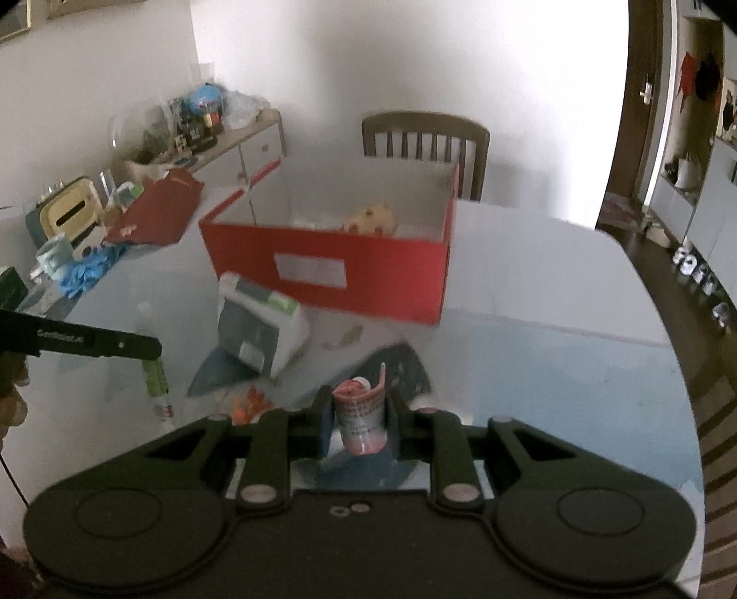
Compute the norm of the vector from the table at pixel (x=530, y=286) to the spot at (x=283, y=116).
Answer: About 1193 millimetres, straight-line.
Does the table at pixel (x=530, y=286) lie beyond 900 millimetres of the camera?
Answer: No
Please report the distance between the lens and the orange toy at pixel (x=249, y=406).
Answer: The camera is 289 millimetres from the orange toy at pixel (x=249, y=406).
What is the depth separation between the small pink squeezed tube at pixel (x=359, y=417) and the white-and-grey packet at pixel (x=260, y=327), the farther of the two?
Answer: 179 millimetres, approximately.
